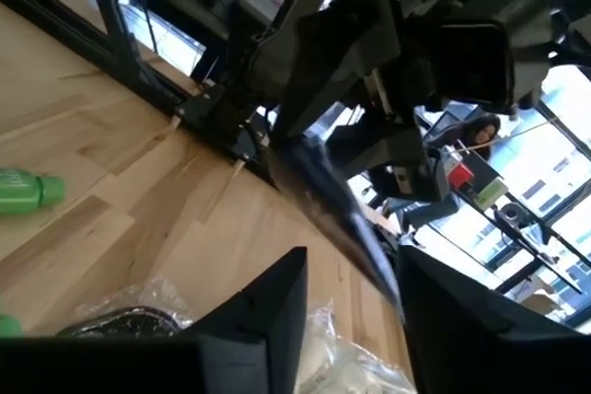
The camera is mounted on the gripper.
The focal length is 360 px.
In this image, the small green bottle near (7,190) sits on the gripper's left.
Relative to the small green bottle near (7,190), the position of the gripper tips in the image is lower.
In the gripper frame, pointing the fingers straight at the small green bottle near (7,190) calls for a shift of 0.233 m left and 0.027 m down.
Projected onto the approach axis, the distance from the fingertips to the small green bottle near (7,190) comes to 0.136 m.
